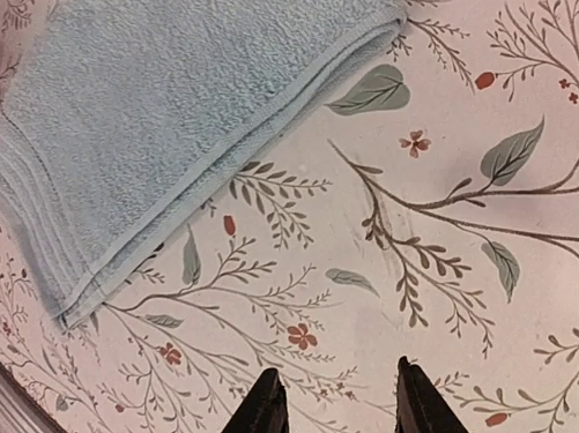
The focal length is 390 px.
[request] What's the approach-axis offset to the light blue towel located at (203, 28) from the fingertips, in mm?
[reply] The light blue towel located at (203, 28): 112 mm.
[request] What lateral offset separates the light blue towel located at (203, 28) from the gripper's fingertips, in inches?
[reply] Just about 2.4 in to the left.
